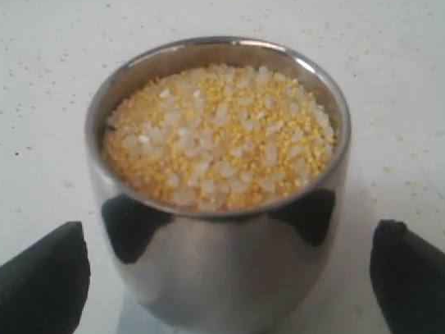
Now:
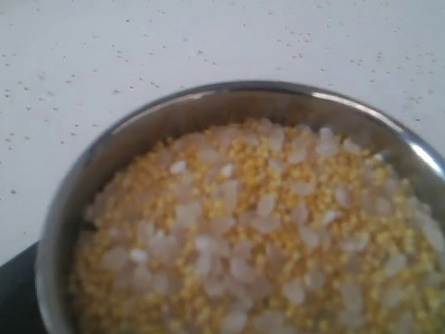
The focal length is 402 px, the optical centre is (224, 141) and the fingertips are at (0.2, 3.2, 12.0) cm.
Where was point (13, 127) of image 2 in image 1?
[20, 99]
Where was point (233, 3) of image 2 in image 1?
out of view
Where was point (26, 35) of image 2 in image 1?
[20, 22]
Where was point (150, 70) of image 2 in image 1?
[131, 47]
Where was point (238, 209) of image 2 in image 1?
[204, 114]
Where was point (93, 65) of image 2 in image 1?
[81, 44]
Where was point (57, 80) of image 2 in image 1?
[53, 58]
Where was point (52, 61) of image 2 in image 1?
[45, 43]
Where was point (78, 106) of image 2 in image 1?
[73, 79]
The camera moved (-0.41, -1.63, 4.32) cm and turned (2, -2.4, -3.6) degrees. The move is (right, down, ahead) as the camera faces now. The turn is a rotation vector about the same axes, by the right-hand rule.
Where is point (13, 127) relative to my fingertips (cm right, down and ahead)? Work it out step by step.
In image 1: (20, 99)
Lens distortion: small
Without the rotation = (20, 99) rotated by (-2, 2.4, 3.6) degrees = (44, 102)
Disparity in x = 44 - 13 = 31 px
Pixels from centre = 44 - 224 = -180 px
Depth = (focal length * move right - pixels from centre * move ahead) / disparity = (402 * (-0.41) - (-180) * 4.32) / 31 = (-164.82 - (-777.6)) / 31 = 612.78 / 31 = 19.8 cm
Right of the camera = (x - centre x) * depth / focal length = (13 - 224) * 19.8 / 402 = -10.4 cm
Down from the camera = (y - centre y) * depth / focal length = (127 - 141) * 19.8 / 402 = -0.7 cm
Offset = (right, down, depth) - fingertips = (-10.4, -0.7, 19.8) - (0.2, 3.2, 12.0) = (-10.6, -3.9, 7.8) cm
Would the fingertips close on that exact spot? no
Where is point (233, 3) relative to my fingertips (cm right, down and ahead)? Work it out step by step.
In image 1: out of view, so can't triangulate
Estimated depth ~ 29.5 cm
Right of the camera = (x - centre x) * depth / focal length = (233 - 224) * 29.5 / 402 = 0.7 cm
Down from the camera = (y - centre y) * depth / focal length = (3 - 141) * 29.5 / 402 = -10.1 cm
Offset = (right, down, depth) - fingertips = (0.7, -10.1, 29.5) - (0.2, 3.2, 12.0) = (0.5, -13.3, 17.5) cm
Would the fingertips close on that exact spot? no
